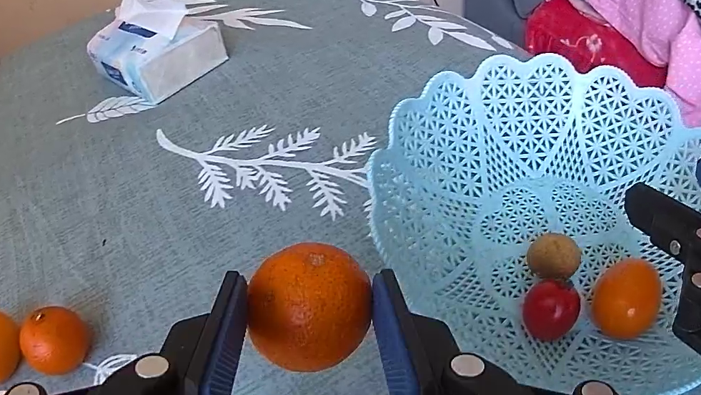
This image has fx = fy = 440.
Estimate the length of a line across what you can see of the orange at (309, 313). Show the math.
True span ≈ 3.7 cm
Opposite edges: (309, 242), (309, 371)
Span in the image = 371 − 242 = 129 px
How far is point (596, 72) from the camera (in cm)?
23.4
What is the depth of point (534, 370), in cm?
15.7
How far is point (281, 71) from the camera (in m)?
0.386
